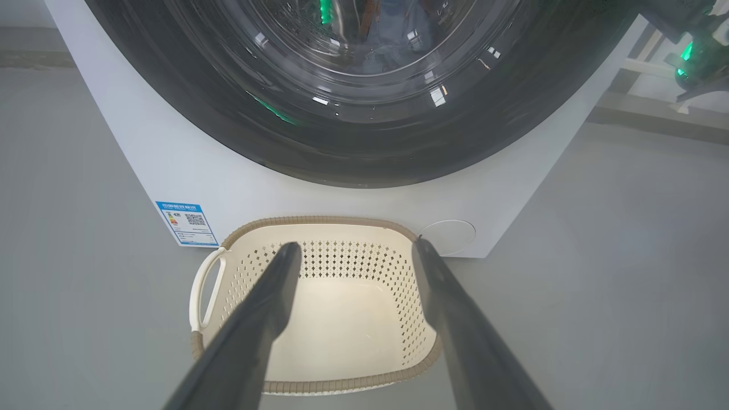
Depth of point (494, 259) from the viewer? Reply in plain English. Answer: Its depth is about 55.1cm.
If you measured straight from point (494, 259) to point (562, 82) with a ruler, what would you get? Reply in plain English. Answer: 39.0cm or so.
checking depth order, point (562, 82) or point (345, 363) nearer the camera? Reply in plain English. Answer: Point (562, 82) sits closer.
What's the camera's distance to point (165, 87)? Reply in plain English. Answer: It's 24.7cm away.
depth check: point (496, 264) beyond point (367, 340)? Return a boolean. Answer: True
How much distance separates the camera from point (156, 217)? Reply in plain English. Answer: 51.6cm or so.
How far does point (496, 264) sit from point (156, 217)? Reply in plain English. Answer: Estimated: 66.4cm.
